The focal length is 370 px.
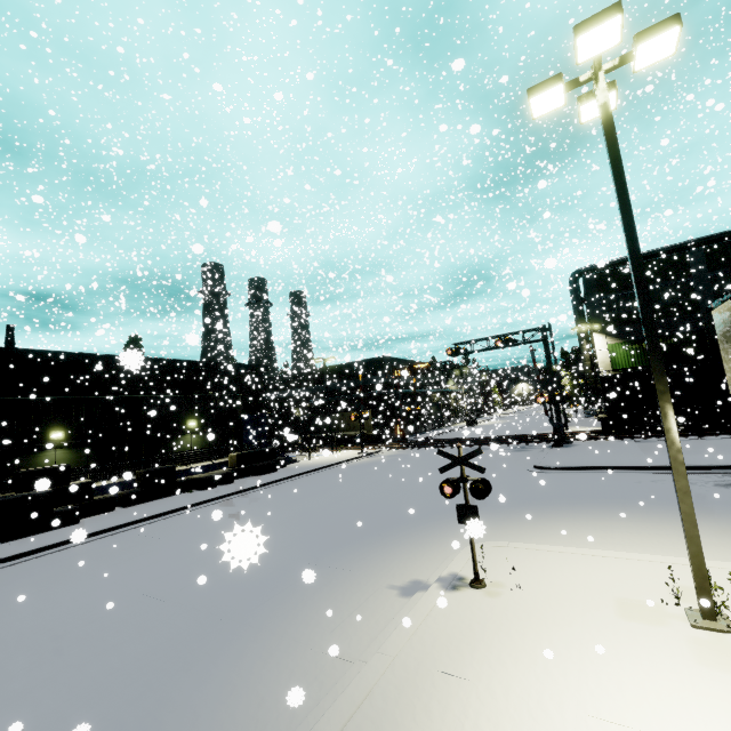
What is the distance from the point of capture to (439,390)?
5988 centimetres

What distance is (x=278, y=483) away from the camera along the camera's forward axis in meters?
24.2

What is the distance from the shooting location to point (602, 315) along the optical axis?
1384 inches

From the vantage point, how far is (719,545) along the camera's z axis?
29.7ft

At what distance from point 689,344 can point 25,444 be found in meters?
47.9

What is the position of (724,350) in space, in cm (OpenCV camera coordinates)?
(521, -22, 530)

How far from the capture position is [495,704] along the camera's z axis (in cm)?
468

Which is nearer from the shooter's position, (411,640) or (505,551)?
(411,640)

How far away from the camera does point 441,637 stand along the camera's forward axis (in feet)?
20.1

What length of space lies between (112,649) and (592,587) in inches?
377

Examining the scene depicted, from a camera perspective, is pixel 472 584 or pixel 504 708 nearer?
pixel 504 708

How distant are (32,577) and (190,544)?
457 centimetres

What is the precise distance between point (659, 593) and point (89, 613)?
1244 cm

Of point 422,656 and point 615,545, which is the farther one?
point 615,545

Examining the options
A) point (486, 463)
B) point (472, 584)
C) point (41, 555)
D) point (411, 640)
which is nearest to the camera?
point (411, 640)

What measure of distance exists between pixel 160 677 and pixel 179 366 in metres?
32.1

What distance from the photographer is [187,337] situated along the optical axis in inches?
195

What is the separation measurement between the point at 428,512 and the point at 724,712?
34.3ft

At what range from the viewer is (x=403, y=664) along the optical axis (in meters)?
5.61

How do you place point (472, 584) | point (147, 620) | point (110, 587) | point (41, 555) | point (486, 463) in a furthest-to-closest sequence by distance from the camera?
point (486, 463)
point (41, 555)
point (110, 587)
point (147, 620)
point (472, 584)

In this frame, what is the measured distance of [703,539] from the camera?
31.0 ft

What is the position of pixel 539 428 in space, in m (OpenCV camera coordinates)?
(21.12, 7.69, 44.31)

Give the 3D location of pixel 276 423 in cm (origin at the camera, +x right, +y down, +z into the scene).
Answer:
(-1222, 796, 5047)
